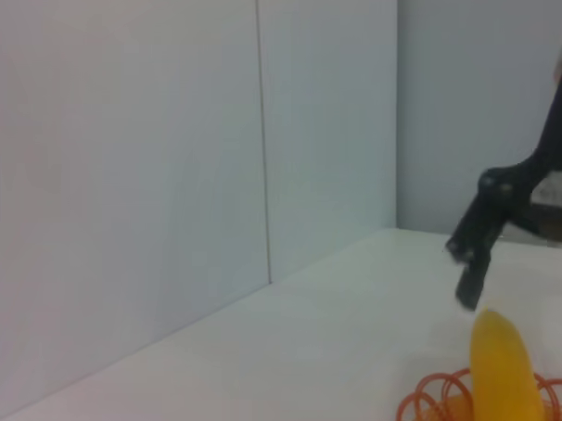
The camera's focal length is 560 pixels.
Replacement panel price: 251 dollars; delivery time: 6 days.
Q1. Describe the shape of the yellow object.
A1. It is elongated with a rounded top.

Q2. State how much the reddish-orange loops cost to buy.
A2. The photo can't tell me what they cost.

Q3. In terms of distance to the camera, which is greater: the spot at pixel 74,0 or the pale wall seen at 170,124?
A3. pale wall seen at 170,124

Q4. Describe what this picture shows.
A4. A dark, blurry gripper reaches in from the right above a yellow object and some reddish-orange loops on a white surface, with pale panels standing behind.

Q5. How far into the scene is the spot at pixel 348,235, counting from the camera? Give it in cm.
A5. 85.6

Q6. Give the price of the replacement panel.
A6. 251 dollars

Q7. What's the distance from my viewpoint to the spot at pixel 355,15? Give it in cm.
A7. 78.7

Q8. At what distance from the camera does the spot at pixel 300,3 appear? Give it in cm.
A8. 67.7

